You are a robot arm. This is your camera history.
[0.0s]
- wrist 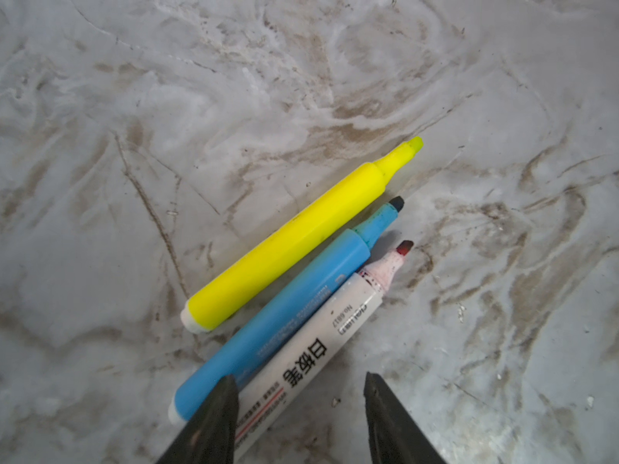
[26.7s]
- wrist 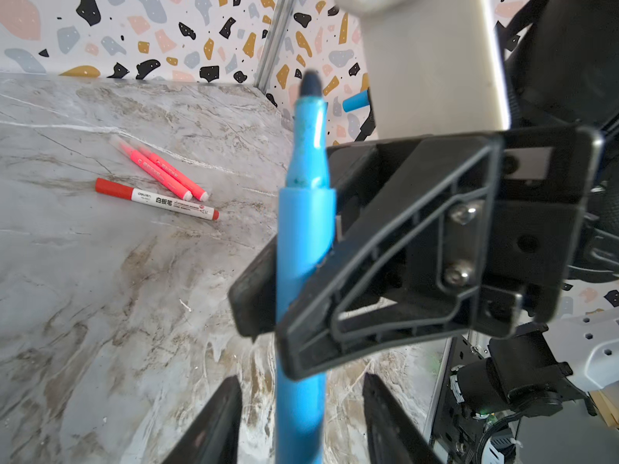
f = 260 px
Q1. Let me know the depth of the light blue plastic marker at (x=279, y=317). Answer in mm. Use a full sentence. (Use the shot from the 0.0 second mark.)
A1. The range from the camera to the light blue plastic marker at (x=279, y=317) is 102 mm.

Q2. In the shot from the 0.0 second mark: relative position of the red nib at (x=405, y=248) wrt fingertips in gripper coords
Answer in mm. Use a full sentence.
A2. The move that takes the tool tip to the red nib at (x=405, y=248), in its own frame, is 44 mm right, 34 mm up and 39 mm forward.

